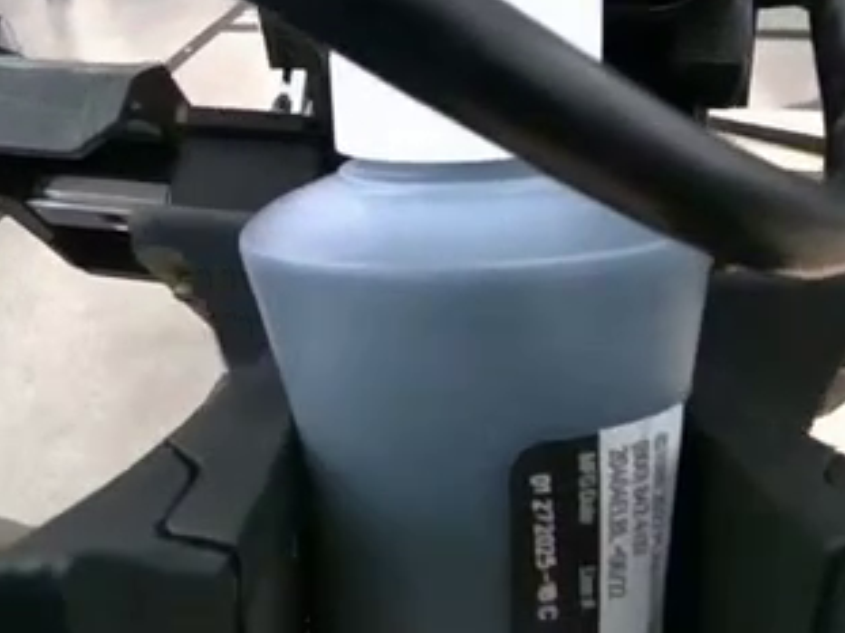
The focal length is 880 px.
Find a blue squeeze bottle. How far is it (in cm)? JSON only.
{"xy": [455, 408], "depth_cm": 7.4}
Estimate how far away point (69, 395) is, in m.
1.553
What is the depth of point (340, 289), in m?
0.074
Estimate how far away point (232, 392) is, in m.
0.087
